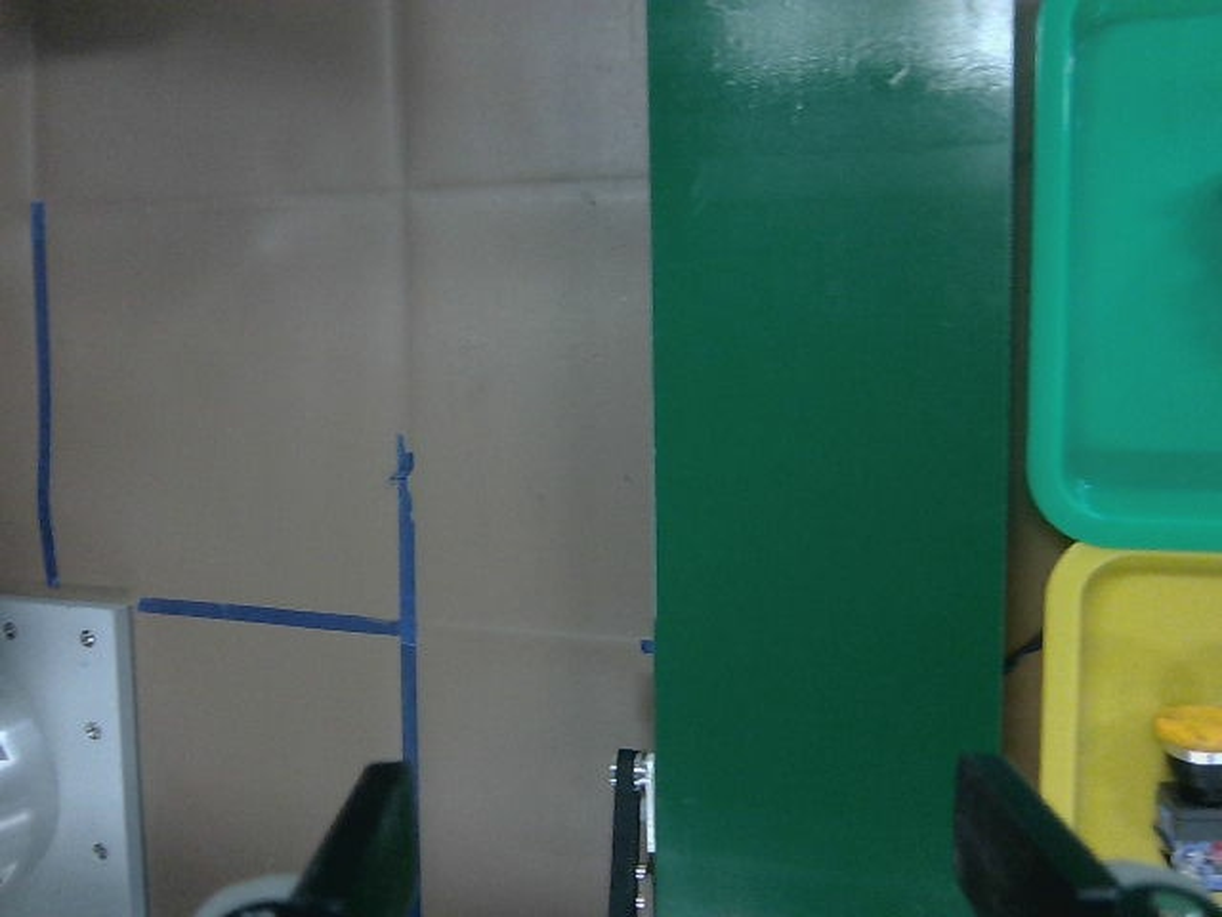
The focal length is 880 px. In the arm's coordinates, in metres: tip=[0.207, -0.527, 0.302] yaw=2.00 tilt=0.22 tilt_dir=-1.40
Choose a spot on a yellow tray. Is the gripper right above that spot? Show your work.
Yellow tray: pixel (1135, 616)
Spot straight below the gripper: (755, 570)
Error right in the picture ≈ 0.173 m
Error up in the picture ≈ -0.030 m
Picture right, in the arm's axes = (cos(yaw), sin(yaw)) = (cos(2.00), sin(2.00)) = (-0.416, 0.909)
Picture up, in the arm's axes = (-sin(yaw), cos(yaw)) = (-0.909, -0.416)
Move = error right * picture right + error up * picture up = 0.173 * (-0.416, 0.909) + (-0.030) * (-0.909, -0.416) = (-0.045, 0.170) m
Goal = tip + move = (0.207, -0.527) + (-0.045, 0.170) = (0.162, -0.357) m
Length of the move = sqrt((-0.045)^2 + 0.170^2) = 0.176 m
Lined up (within 0.02 m)? 0.176 >= 0.02, so no
